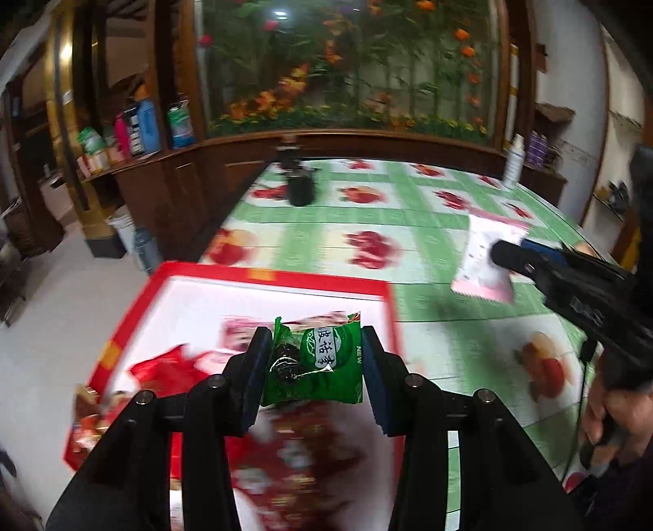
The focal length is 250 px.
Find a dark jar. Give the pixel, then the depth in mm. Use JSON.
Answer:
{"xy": [299, 186], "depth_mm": 429}

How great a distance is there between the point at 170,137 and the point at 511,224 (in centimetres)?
163.1

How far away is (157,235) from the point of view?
143.0cm

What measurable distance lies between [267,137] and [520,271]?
1.319 meters

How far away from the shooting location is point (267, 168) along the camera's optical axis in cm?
61.1

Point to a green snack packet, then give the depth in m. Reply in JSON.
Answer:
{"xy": [314, 361], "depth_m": 0.106}

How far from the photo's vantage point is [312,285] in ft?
0.869

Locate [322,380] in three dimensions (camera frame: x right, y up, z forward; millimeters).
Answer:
(4, -49, 103)

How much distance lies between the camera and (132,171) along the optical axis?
44.89 inches

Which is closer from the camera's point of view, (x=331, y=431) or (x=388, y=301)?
(x=331, y=431)

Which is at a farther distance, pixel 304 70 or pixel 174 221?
pixel 174 221

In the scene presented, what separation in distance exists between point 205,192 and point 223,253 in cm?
126.9

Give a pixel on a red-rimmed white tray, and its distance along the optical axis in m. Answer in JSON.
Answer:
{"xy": [282, 282], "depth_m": 0.266}

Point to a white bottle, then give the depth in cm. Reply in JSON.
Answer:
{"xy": [513, 163], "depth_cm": 52.2}

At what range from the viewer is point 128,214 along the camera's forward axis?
4.827 feet

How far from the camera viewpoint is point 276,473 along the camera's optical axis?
112 millimetres

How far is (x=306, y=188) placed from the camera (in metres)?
0.434

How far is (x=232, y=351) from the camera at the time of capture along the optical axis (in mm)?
185

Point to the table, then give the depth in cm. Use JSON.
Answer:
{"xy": [428, 228], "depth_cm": 38.3}

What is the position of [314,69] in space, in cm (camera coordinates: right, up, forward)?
(0.2, 102.3, 100.2)

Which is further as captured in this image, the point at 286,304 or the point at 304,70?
the point at 304,70

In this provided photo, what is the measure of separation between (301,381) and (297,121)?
138.4 centimetres
